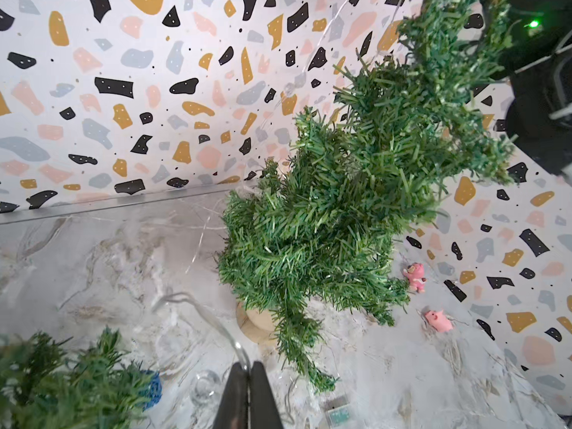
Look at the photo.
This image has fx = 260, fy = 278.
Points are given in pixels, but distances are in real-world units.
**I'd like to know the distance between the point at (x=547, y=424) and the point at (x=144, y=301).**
about 30.9 inches

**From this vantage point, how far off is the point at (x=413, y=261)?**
about 27.5 inches

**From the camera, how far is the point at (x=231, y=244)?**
about 10.0 inches

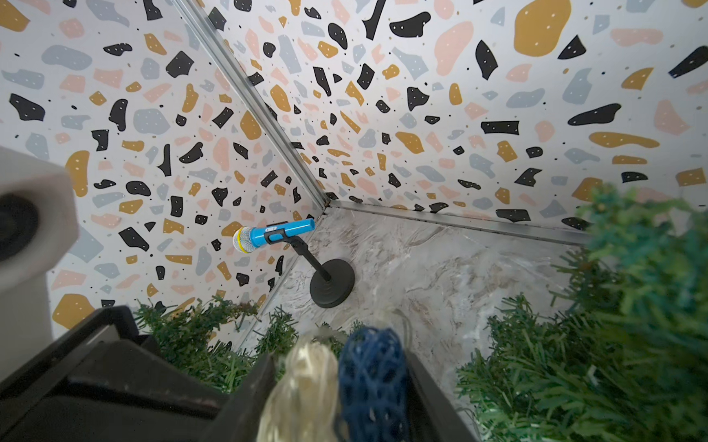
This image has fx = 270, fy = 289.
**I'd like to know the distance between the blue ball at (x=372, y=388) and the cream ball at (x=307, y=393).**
about 0.8 inches

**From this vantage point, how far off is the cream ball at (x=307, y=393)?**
about 3.4 inches

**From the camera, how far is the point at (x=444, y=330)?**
about 19.1 inches

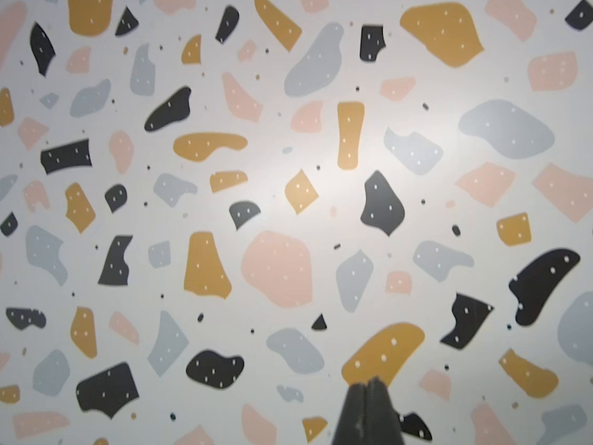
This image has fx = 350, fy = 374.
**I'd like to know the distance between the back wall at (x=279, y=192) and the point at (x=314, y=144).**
about 1.8 inches

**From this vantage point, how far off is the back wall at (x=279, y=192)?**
about 11.3 inches

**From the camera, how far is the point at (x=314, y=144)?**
about 10.9 inches

